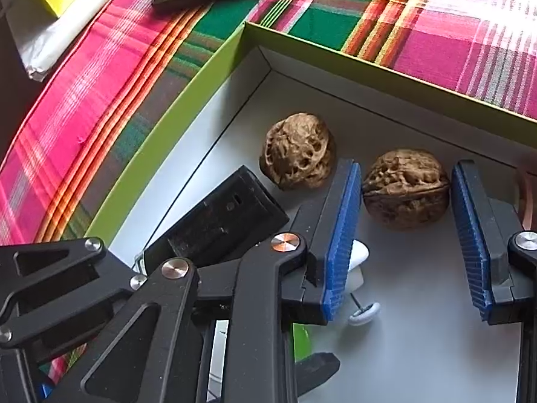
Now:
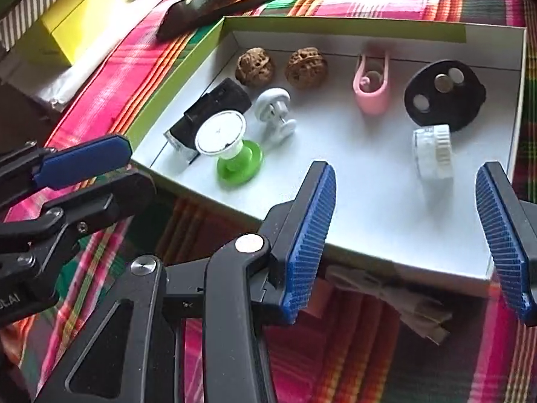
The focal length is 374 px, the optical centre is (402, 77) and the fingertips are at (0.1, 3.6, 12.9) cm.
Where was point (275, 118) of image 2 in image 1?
[343, 296]
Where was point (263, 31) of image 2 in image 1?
[322, 69]
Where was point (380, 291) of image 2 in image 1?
out of view
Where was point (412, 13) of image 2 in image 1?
out of view
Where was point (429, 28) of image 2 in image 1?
out of view
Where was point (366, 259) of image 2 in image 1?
out of view
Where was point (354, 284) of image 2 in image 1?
out of view
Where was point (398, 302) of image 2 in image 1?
out of view
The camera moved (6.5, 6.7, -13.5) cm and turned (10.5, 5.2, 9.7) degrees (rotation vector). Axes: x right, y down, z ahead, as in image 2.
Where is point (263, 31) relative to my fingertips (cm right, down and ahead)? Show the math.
Same point in image 1: (322, 69)
Lens distortion: small
Without the rotation = (322, 69) rotated by (-10.5, -5.2, -9.7) degrees = (290, 156)
Shift in y = 156 − 31 = 125 px
Pixels from centre = 156 − 77 = 79 px
Depth = (focal length × move down − pixels from centre × move ahead) / shift = (374 × 6.7 − 79 × (-13.5)) / 125 = (2505.8 − (-1066.5)) / 125 = 3572.3 / 125 = 28.6 cm
Right of the camera ≈ -11.3 cm
Down from the camera ≈ -3.7 cm
From the fingertips = (right, down, depth) − fingertips = (-11.3, -3.7, 28.6) − (0.1, 3.6, 12.9) = (-11.4, -7.3, 15.7) cm
Would the fingertips close on that exact spot? no
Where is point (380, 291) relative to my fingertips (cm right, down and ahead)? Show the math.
Same point in image 1: out of view, so can't triangulate
Depth ≈ 14.5 cm
Right of the camera ≈ -1.0 cm
Down from the camera ≈ 9.4 cm
From the fingertips = (right, down, depth) − fingertips = (-1.0, 9.4, 14.5) − (0.1, 3.6, 12.9) = (-1.1, 5.8, 1.6) cm
Would the fingertips close on that exact spot? no
